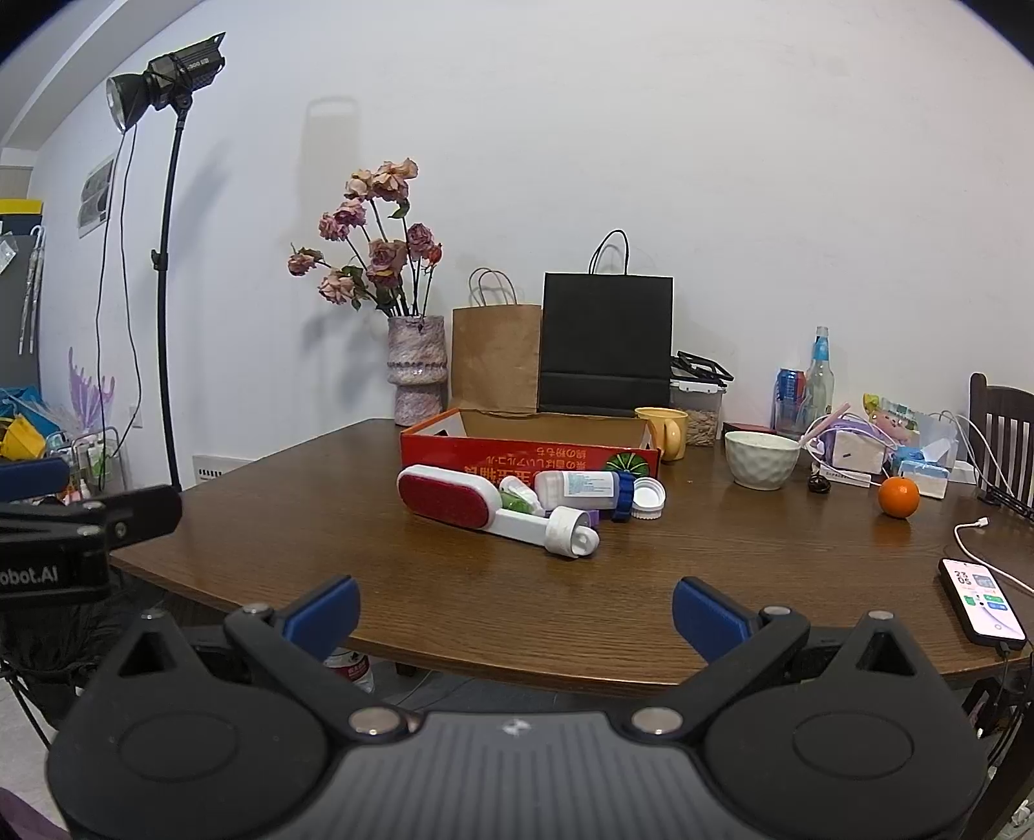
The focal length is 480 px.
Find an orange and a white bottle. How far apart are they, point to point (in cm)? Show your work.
Orange: pixel (899, 494), depth ≈ 50.3 cm
White bottle: pixel (558, 488), depth ≈ 50.8 cm
Gap in the image plane ≈ 47.7 cm
Depth gap = 50.8 − 50.3 = 0.5 cm
Straight-line distance = √(gap in the image plane² + depth gap²) = √(47.7² + 0.5²) = 47.7 cm
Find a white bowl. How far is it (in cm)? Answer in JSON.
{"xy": [762, 462], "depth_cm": 61.5}
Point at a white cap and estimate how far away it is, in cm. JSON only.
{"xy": [647, 497], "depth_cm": 53.3}
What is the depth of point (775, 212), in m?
0.832
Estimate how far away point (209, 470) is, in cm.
137.0
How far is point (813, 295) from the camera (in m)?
0.860
